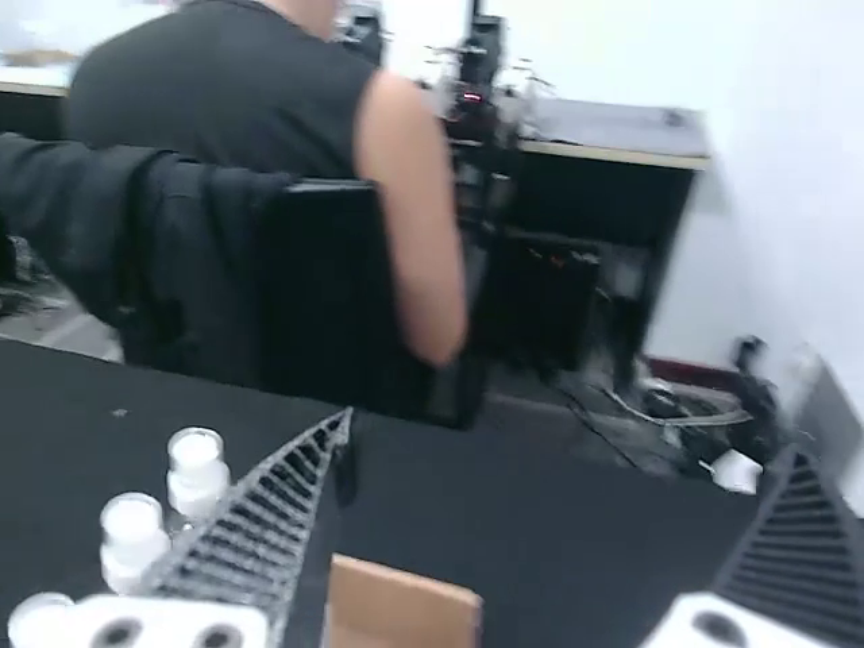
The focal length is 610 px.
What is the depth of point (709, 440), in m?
1.285
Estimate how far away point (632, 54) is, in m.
1.484
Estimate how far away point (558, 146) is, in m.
1.379
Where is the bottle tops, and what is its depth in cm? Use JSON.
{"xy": [196, 466], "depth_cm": 25.9}
